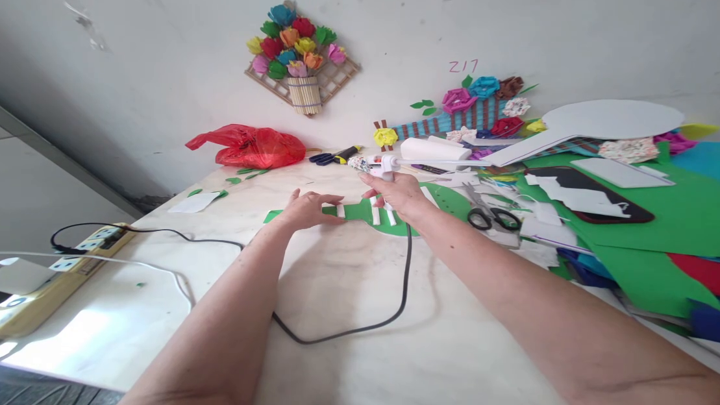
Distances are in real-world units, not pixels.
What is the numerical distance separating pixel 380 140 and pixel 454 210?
35.4 cm

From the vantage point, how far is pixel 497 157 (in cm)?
42.5

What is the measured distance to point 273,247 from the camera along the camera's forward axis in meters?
0.254

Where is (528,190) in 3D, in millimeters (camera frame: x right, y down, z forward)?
(285, -28, 365)

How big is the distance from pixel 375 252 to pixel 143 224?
492mm

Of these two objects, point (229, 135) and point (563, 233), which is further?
point (229, 135)

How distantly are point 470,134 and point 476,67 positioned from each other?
0.656 feet

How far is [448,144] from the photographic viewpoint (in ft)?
1.506

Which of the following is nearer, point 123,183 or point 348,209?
point 348,209

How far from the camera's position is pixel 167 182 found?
89.8 centimetres

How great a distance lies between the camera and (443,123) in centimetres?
56.8

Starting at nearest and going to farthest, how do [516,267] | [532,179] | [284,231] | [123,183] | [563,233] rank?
[516,267], [284,231], [563,233], [532,179], [123,183]

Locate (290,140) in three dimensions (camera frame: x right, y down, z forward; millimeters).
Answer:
(-213, -249, 584)

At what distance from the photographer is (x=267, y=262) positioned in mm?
242

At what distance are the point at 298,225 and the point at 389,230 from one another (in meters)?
0.150

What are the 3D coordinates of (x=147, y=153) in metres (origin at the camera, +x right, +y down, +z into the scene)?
(-0.874, -0.267, 0.757)

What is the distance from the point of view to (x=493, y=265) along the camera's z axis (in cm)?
20.7

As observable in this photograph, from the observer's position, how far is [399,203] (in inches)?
10.23

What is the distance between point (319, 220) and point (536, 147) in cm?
46.1

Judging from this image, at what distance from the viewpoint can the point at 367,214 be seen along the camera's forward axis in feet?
1.247

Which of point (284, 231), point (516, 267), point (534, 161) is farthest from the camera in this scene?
point (534, 161)

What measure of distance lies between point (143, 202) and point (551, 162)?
1.828m

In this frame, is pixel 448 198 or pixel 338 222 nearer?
pixel 338 222
